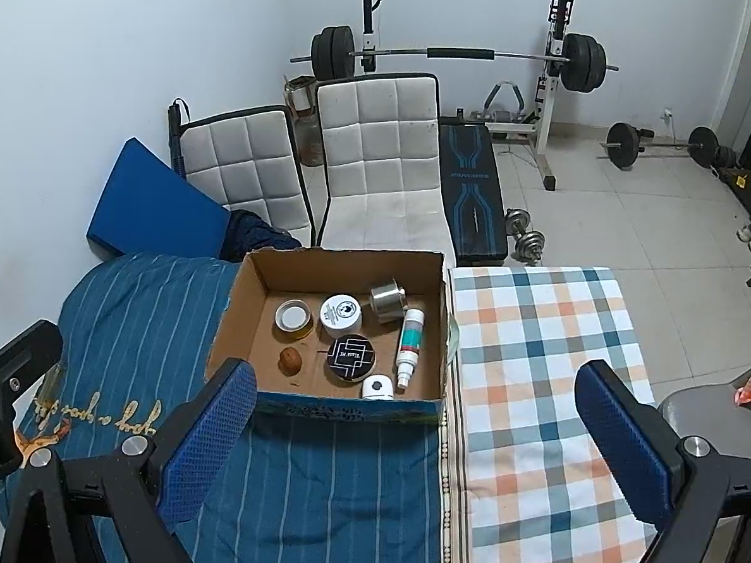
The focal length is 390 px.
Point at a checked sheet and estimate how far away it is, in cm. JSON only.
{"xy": [544, 359], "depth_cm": 59.5}
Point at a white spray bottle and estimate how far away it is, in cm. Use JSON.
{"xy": [409, 346], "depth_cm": 58.3}
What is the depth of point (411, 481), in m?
0.470
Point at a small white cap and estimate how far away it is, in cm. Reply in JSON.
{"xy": [378, 386], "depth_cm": 55.1}
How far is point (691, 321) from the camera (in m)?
1.432
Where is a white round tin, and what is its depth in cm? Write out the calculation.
Pixel: (340, 313)
Opposite edges: (320, 321), (361, 308)
Span in pixels = √((361 - 320)² + (321 - 308)²) = 43 px
Real span ≈ 7.0 cm
Distance from the camera = focal length × real span / span in pixels = 390 × 7.0 / 43 = 63.5 cm
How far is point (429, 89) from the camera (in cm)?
114.5
